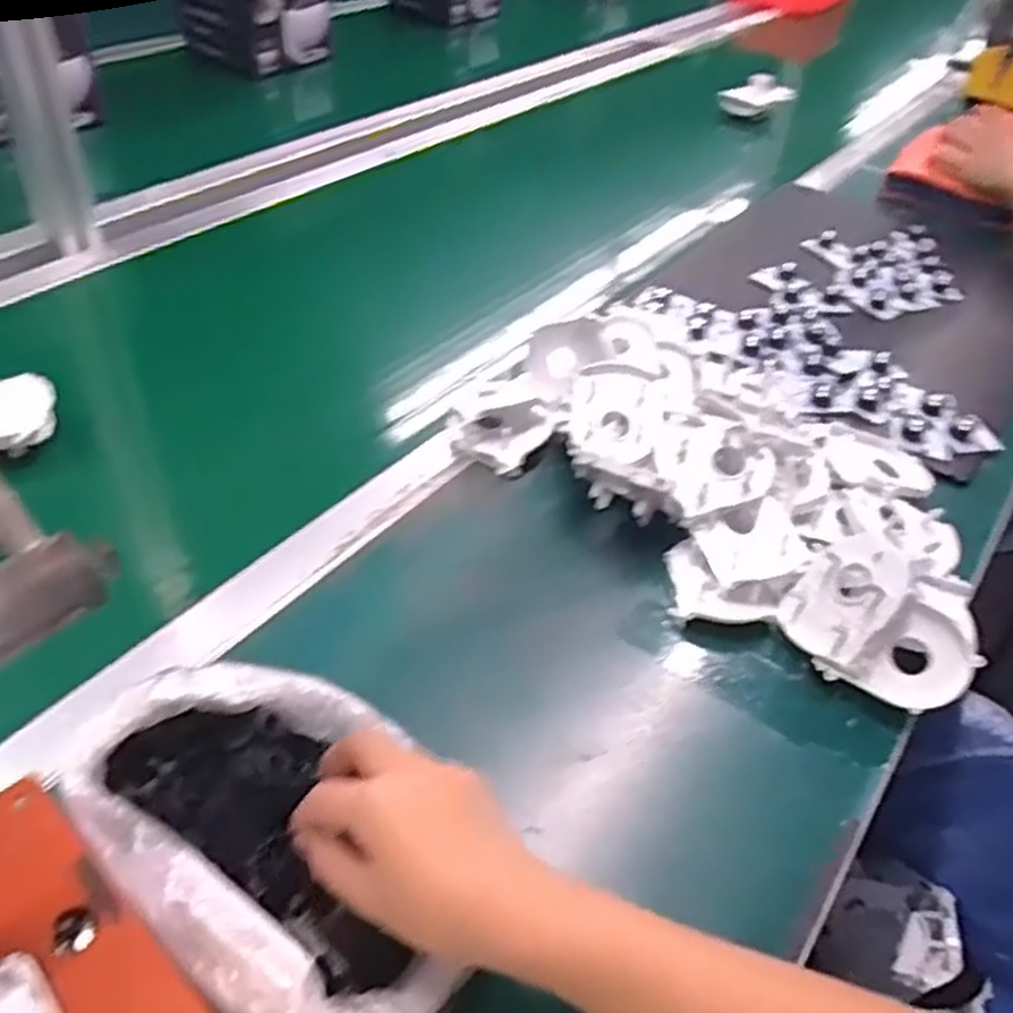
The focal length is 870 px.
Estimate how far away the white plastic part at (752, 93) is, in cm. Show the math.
Edge pixels: (724, 113), (782, 84)
Actual span ≈ 9.5 cm
Span in pixels = sqrt((782 - 724)^2 + (113 - 84)^2) = 65 px
Distance from the camera = focal length * actual span / span in pixels = 870 * 9.5 / 65 = 127.2 cm
